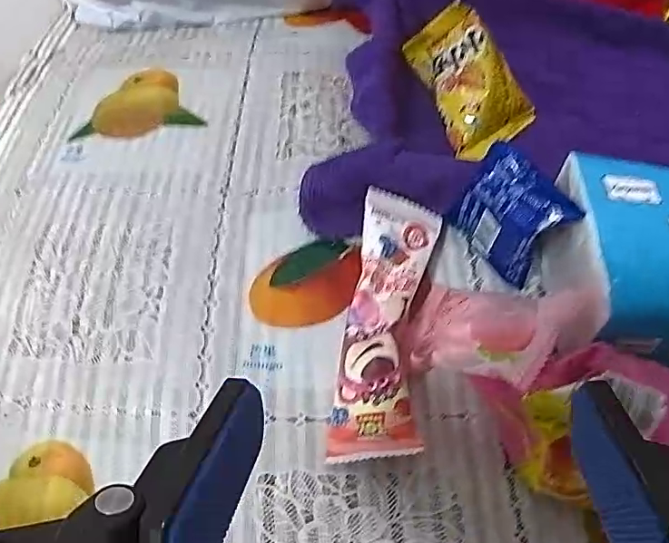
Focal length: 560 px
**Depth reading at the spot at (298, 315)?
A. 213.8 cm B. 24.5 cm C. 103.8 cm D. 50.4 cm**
B

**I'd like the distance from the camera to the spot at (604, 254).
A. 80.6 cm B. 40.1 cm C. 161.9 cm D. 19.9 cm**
D

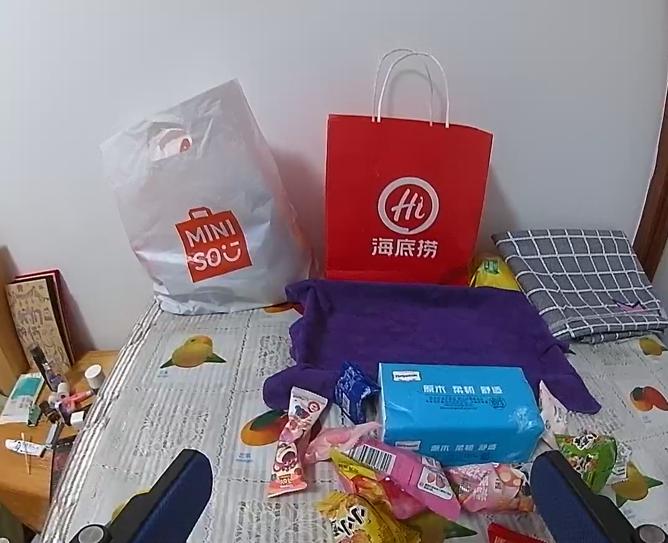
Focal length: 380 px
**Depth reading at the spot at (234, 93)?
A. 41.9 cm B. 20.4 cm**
A

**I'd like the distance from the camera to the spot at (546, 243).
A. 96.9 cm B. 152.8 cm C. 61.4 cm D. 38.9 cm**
C

